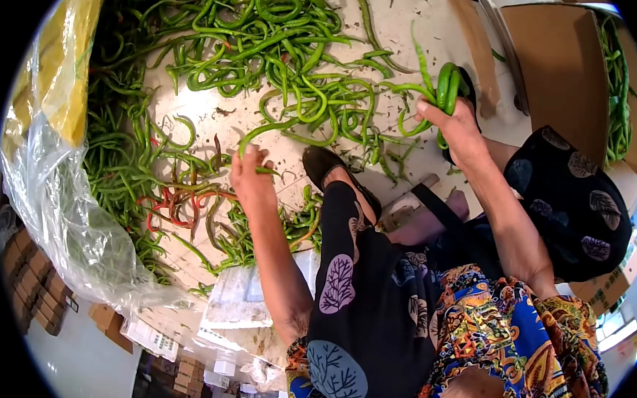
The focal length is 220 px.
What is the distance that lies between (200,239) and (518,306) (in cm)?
79.6

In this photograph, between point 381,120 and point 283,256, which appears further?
point 381,120

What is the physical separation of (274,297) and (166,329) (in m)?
1.914

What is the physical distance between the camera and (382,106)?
434 mm

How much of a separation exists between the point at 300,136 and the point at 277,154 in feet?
0.239

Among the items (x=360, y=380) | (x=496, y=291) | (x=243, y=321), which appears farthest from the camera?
(x=243, y=321)

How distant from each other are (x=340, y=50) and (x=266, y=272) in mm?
438

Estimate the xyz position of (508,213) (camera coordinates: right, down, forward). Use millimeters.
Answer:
(254, 19, 220)

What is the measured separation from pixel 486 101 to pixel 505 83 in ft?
0.298

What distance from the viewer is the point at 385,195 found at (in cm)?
54.3

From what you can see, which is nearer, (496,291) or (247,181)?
(496,291)

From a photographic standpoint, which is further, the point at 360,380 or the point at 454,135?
the point at 454,135

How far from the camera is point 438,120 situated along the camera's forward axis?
25.0cm

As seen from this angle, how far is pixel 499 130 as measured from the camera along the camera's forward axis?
426 mm

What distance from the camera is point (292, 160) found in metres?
0.511

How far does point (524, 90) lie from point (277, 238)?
24.31 inches

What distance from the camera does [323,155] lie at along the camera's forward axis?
47.9cm

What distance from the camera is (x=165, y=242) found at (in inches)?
26.58

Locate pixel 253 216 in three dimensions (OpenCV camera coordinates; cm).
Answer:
(-10.3, 2.8, 34.5)

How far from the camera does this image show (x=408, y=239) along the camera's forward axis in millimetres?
442

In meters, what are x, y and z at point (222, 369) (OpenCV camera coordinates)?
(-1.109, 1.867, 1.760)

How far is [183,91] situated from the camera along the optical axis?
39.9cm

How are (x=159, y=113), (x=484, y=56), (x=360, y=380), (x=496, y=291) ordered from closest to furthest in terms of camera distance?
(x=360, y=380) → (x=496, y=291) → (x=484, y=56) → (x=159, y=113)
